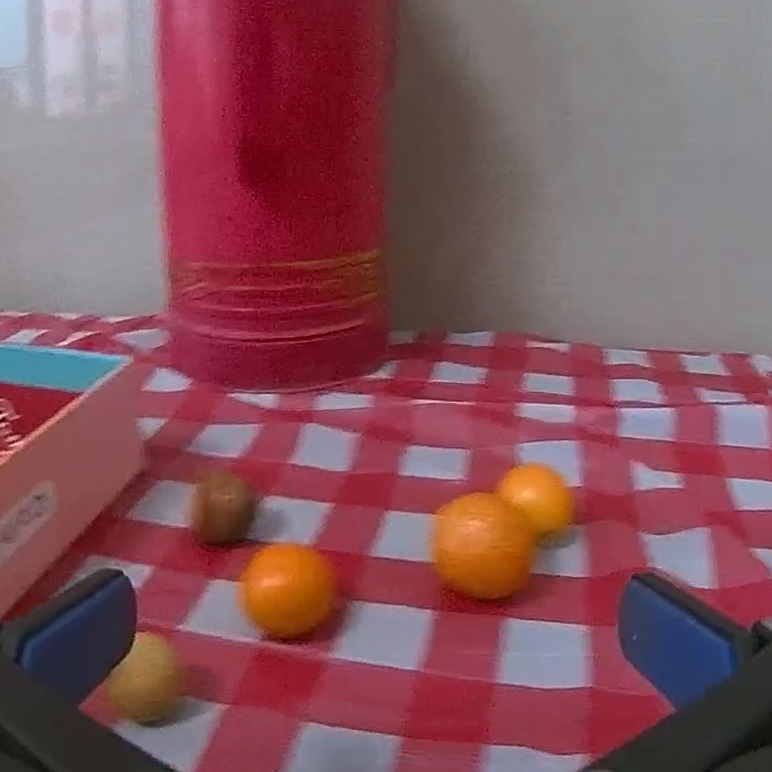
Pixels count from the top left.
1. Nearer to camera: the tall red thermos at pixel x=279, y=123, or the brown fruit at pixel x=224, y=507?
the brown fruit
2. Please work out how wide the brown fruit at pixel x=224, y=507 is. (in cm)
2.7 cm
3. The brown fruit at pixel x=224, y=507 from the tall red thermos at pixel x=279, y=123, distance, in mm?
202 mm
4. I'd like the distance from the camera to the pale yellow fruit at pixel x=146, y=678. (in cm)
20.0 cm
